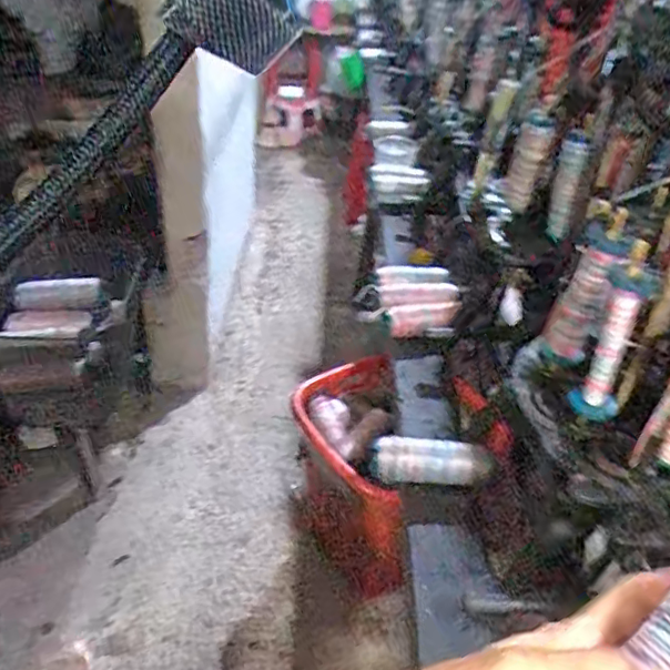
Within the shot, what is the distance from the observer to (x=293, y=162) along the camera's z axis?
281.4cm

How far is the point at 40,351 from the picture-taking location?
100.5cm

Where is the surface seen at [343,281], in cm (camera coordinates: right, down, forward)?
(2.8, -17.8, 211.5)

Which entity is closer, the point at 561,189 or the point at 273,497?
the point at 561,189

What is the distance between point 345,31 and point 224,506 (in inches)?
73.85

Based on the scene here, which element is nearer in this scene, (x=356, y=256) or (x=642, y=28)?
(x=642, y=28)

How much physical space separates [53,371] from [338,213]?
1577mm

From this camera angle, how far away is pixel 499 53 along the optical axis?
4.127 ft

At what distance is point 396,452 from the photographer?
798 millimetres

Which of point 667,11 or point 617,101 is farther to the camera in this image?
point 617,101

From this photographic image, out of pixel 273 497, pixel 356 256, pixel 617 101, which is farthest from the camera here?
pixel 356 256

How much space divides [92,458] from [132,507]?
0.17 metres

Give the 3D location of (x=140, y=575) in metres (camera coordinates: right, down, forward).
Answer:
(-0.415, 0.511, 1.359)

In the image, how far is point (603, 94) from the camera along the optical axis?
0.79 meters

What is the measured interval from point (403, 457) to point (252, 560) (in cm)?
74.0

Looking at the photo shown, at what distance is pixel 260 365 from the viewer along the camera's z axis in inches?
78.81

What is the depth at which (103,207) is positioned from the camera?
0.88m

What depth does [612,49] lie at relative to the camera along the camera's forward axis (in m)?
0.75

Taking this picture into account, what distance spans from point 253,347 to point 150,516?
697 millimetres

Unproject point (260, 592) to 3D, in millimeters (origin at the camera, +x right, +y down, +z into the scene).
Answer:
(-154, 531, 1313)

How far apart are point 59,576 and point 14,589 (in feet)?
0.31

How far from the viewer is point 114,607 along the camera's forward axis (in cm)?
130.5

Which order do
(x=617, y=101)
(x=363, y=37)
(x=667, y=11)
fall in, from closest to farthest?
(x=667, y=11), (x=617, y=101), (x=363, y=37)
